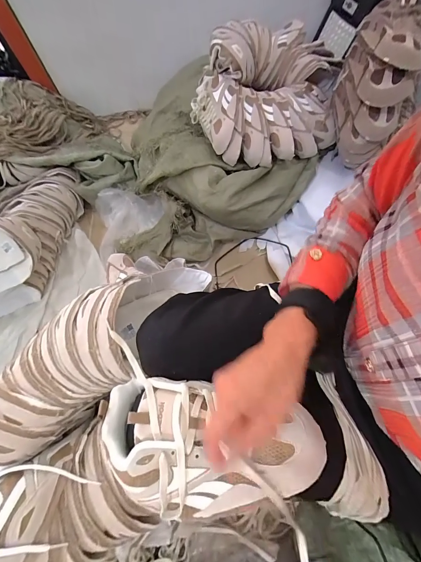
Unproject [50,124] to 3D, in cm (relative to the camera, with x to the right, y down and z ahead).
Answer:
(-57.5, -56.6, 97.1)

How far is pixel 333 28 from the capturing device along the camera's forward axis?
3.485ft

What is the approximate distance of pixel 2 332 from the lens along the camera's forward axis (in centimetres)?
84.1

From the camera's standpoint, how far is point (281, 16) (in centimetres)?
80.8

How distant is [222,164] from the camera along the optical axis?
76.8 centimetres

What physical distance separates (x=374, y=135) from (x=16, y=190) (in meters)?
1.073

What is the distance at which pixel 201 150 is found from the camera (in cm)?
80.4

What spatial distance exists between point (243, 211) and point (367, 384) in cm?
57.6

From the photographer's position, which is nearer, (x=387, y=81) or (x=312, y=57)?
(x=387, y=81)

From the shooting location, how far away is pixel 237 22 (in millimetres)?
724

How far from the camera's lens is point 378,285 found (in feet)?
0.727

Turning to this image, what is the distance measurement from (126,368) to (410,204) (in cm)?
35.9

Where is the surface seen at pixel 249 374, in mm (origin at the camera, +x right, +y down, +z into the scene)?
(34, 79, 247)

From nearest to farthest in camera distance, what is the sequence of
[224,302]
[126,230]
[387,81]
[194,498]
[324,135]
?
[194,498] → [224,302] → [387,81] → [324,135] → [126,230]

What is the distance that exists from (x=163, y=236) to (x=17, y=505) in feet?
2.228

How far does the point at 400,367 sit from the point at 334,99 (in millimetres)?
811

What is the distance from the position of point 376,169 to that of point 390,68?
0.527 m

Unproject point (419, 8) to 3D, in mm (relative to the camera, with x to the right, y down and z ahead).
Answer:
(466, -609, 576)

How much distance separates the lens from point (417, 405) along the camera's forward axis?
0.680 ft

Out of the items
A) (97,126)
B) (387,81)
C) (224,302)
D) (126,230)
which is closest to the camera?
(224,302)

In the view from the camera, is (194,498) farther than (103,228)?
No

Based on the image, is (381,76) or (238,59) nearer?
(381,76)

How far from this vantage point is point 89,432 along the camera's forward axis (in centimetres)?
44.0
